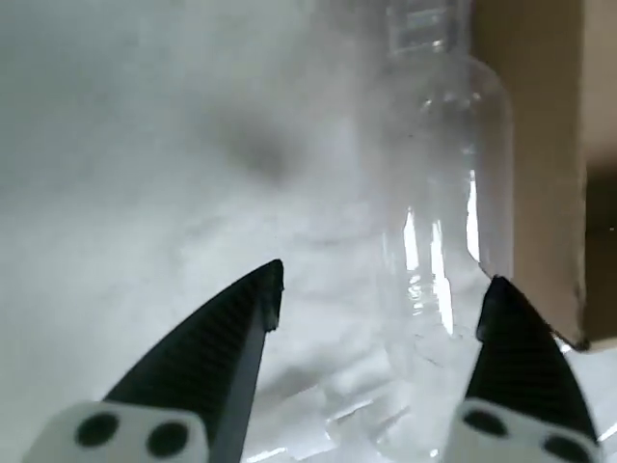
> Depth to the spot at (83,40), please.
About 12.5 centimeters.
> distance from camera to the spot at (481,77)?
14.3 centimeters, roughly.
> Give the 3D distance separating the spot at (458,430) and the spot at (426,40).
Just about 11.6 centimeters.
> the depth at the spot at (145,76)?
Approximately 13.1 centimeters.
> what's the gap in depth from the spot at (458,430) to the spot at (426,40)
Depth difference is 6.6 centimeters.
